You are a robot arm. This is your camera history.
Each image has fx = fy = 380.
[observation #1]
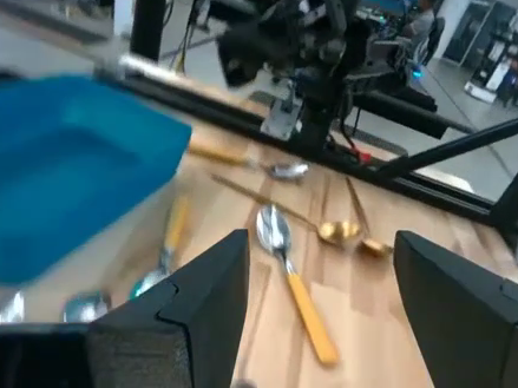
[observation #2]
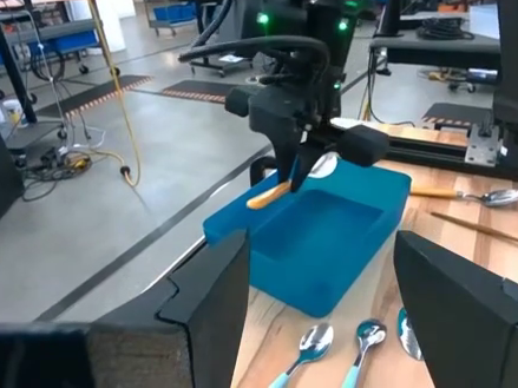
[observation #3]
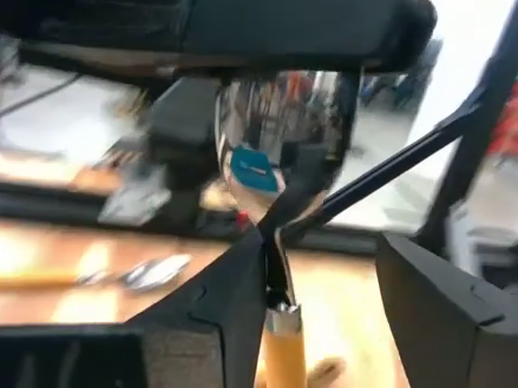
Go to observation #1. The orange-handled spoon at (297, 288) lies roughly 283 mm from the fingertips.
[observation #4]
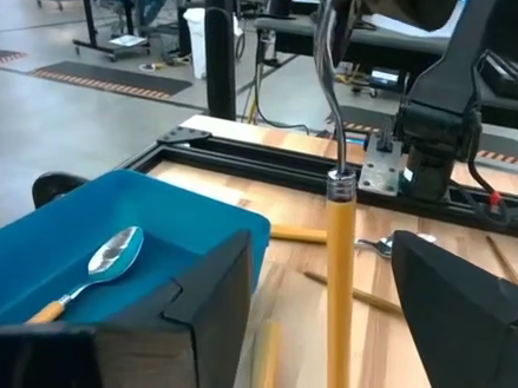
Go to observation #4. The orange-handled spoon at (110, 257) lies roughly 298 mm from the fingertips.
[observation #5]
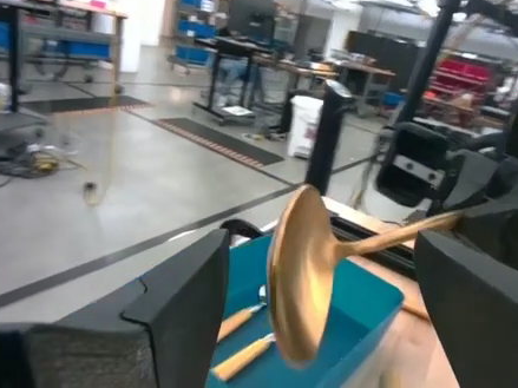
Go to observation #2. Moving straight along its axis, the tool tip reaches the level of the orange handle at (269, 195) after 307 mm.
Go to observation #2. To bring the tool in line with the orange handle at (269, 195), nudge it left.
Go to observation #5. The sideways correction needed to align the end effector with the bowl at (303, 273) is 6 mm left.
